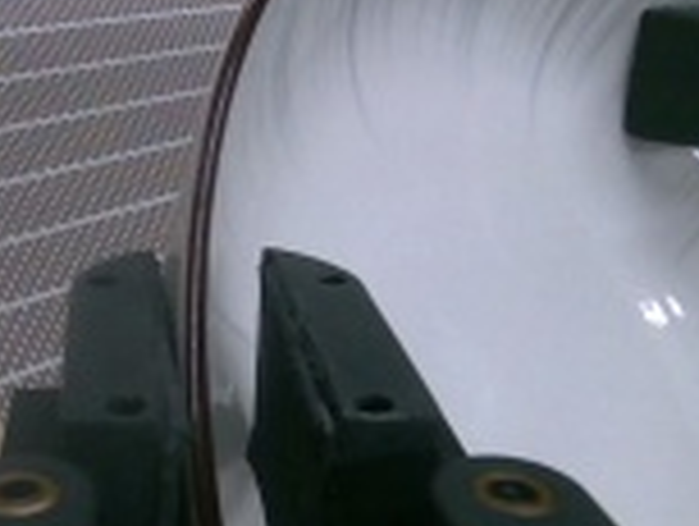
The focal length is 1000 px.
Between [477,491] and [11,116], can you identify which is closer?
[477,491]

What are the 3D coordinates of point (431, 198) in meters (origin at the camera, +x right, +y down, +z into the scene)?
(0.013, -0.011, 0.175)

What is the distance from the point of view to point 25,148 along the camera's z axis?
7.69 inches

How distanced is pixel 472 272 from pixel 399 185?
2.3 cm

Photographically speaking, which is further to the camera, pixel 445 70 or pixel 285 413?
pixel 445 70

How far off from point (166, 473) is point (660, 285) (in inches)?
5.94

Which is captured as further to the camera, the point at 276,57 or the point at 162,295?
the point at 276,57

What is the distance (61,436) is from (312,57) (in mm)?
84

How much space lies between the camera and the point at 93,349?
8.4cm

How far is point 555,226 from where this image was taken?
193 millimetres

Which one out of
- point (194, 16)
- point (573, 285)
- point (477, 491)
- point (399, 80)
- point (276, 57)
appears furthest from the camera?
point (194, 16)

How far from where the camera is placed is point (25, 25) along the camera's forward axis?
0.713 feet

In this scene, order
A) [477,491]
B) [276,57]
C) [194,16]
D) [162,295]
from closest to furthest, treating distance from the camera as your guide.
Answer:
[477,491] → [162,295] → [276,57] → [194,16]

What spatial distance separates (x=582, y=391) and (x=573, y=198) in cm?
3.5

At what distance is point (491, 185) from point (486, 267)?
14 millimetres

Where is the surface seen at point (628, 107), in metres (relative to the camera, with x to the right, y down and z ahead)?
(0.049, -0.028, 0.198)

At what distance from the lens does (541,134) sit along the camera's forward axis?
18.9 centimetres

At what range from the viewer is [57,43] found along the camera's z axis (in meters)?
0.220

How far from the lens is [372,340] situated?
0.086 metres

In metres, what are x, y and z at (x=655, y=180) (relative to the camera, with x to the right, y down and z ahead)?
(0.055, -0.015, 0.205)

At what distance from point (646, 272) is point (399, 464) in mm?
141

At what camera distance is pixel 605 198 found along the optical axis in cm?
19.9

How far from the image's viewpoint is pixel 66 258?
0.185 m
